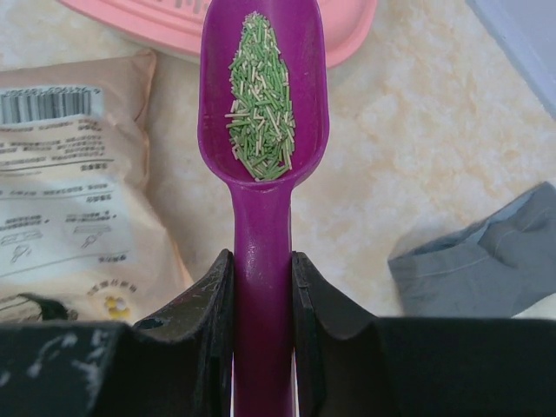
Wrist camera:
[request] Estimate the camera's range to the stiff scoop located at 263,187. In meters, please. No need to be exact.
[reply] ~0.13 m.
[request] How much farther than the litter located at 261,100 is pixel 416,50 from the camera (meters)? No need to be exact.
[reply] ~0.21 m.
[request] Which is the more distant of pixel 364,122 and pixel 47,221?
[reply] Pixel 364,122.
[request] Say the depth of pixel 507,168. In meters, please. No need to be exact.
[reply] ~0.41 m.
